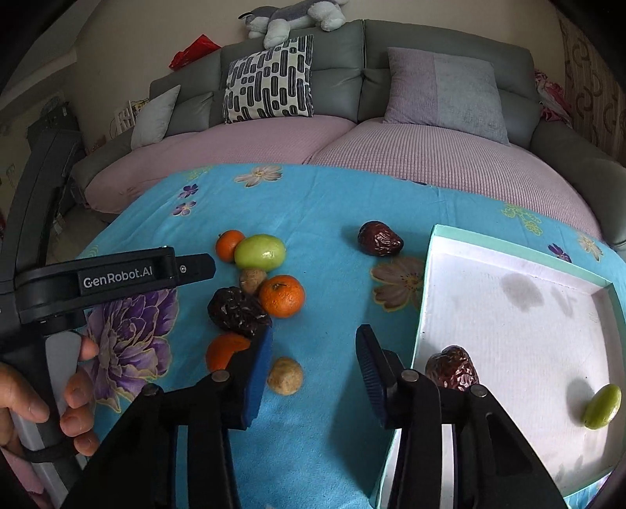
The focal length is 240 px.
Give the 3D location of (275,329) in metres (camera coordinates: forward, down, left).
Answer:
(0.186, 0.048, 0.029)

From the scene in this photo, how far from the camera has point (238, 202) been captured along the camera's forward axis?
0.331 meters

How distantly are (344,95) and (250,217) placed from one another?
0.789m

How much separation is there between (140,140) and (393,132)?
143.6cm

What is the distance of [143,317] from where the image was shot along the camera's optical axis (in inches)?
7.99

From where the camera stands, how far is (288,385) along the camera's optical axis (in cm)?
14.0

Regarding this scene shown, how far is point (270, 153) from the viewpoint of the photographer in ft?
1.666

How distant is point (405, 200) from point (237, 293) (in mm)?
240

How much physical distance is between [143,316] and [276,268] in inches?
6.04

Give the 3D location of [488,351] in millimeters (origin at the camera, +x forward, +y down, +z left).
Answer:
(142, 64, -138)

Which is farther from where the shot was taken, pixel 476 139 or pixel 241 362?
pixel 476 139

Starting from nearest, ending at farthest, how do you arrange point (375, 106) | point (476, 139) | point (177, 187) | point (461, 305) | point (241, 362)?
point (241, 362) < point (461, 305) < point (177, 187) < point (476, 139) < point (375, 106)

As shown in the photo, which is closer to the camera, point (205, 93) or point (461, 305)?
point (461, 305)

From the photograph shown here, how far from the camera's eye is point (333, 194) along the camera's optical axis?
0.317m

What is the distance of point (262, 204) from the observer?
321 mm

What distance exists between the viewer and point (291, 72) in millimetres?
663

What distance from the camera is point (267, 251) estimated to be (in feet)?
0.722

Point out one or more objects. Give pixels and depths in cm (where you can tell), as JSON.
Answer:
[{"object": "tray", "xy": [427, 290]}, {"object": "green apple", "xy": [259, 251], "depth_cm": 21.9}, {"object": "blue floral desk", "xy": [329, 204], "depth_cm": 30.1}]
